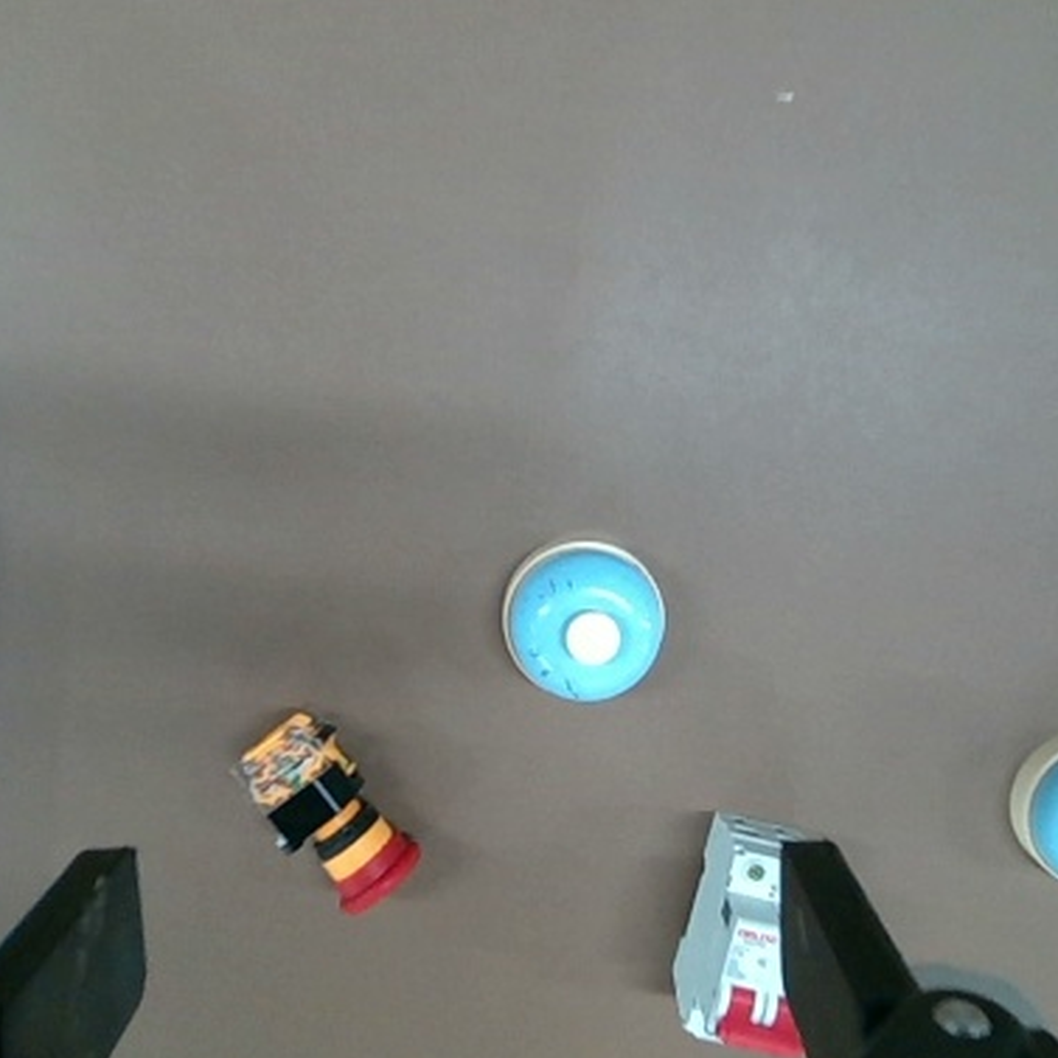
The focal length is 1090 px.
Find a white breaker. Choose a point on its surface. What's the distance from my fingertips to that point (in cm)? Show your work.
Where the fingertips would meet: pixel (459, 863), depth ≈ 16.4 cm
White breaker: pixel (728, 961), depth ≈ 38.9 cm
Ahead = object depth - fingertip depth = 38.9 - 16.4 = 22.5 cm
Right of the fingertips ≈ 8.2 cm
Down from the fingertips ≈ 11.8 cm
Distance = √(ahead² + right² + down²) = √(22.5² + 8.2² + 11.8²) = 26.7 cm
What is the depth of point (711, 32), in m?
0.421
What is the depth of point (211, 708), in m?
0.444
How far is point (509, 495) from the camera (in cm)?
43.7
